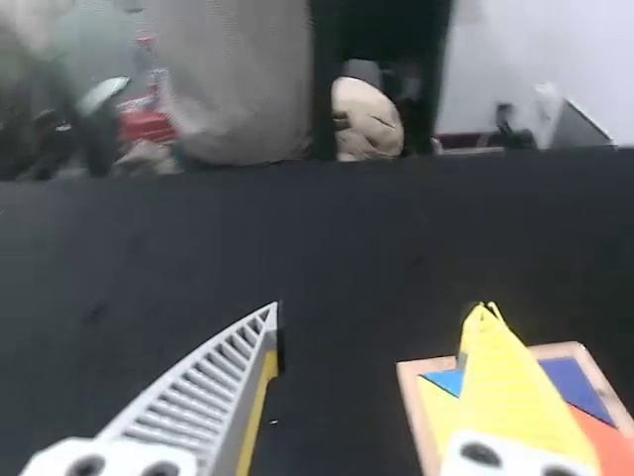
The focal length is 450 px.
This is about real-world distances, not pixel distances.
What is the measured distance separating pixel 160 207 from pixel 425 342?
11.70 inches

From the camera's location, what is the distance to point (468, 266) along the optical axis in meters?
0.374

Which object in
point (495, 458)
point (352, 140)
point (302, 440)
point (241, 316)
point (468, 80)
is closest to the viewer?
point (495, 458)

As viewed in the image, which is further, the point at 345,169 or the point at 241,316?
the point at 345,169

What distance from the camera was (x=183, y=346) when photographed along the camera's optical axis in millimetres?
334

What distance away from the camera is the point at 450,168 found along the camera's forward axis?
0.484 metres

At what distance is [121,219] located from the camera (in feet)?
1.506

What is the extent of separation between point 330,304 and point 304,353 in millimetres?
48

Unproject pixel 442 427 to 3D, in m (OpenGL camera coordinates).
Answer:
(0.081, -0.117, -0.271)

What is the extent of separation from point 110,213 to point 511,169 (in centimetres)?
42.1

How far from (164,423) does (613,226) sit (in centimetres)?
43.3

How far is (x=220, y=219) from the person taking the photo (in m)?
0.447

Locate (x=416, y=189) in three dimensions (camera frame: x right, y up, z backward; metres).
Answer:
(0.112, 0.043, -0.460)

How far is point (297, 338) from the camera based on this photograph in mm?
331

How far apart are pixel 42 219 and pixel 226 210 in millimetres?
193

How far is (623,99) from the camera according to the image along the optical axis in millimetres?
1046

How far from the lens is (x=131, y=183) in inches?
20.04

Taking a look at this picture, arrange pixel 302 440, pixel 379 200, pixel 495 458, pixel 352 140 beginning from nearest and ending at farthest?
pixel 495 458 < pixel 302 440 < pixel 379 200 < pixel 352 140

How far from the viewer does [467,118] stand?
1.652m

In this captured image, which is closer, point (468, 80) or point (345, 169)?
point (345, 169)

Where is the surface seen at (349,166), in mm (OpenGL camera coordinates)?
(48, 74, -502)

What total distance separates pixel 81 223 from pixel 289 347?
0.885ft

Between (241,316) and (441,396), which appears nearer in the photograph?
(441,396)
